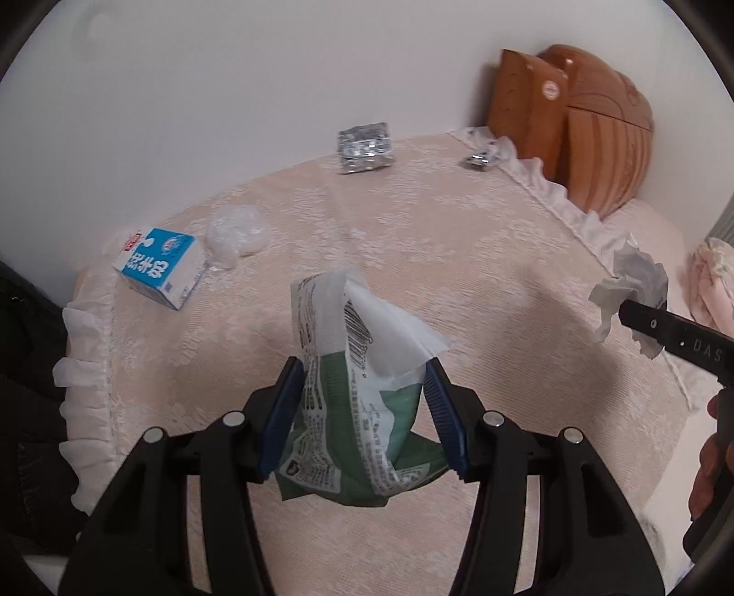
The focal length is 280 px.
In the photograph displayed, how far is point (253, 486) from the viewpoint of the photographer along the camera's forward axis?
0.506 ft

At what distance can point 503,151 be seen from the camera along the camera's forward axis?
1.236 feet

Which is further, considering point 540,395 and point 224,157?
point 224,157

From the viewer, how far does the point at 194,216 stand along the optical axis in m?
0.31

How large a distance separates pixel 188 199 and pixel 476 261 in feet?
1.20

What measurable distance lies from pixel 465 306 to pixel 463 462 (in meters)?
0.18

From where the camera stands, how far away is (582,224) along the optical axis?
0.29 meters

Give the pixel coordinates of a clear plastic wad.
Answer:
(236, 234)

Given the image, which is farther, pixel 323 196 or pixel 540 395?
pixel 323 196

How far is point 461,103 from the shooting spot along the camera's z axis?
38.3 centimetres

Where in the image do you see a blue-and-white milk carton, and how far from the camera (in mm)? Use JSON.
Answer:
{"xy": [158, 268], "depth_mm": 209}

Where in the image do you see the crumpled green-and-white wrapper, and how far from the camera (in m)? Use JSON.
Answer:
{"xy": [353, 394], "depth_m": 0.082}

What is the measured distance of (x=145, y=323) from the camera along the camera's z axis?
224mm

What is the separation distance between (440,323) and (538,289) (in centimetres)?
11.5

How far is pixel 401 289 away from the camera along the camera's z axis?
0.24 meters

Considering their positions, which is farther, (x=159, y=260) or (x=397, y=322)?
(x=159, y=260)

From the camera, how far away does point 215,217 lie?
234mm

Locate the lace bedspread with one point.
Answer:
[459,257]

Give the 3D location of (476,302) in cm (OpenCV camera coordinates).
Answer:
(10.1, 0.3, 23.4)

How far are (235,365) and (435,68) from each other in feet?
1.54

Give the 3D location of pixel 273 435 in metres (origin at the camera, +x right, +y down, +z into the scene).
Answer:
(-0.026, 0.040, 0.073)
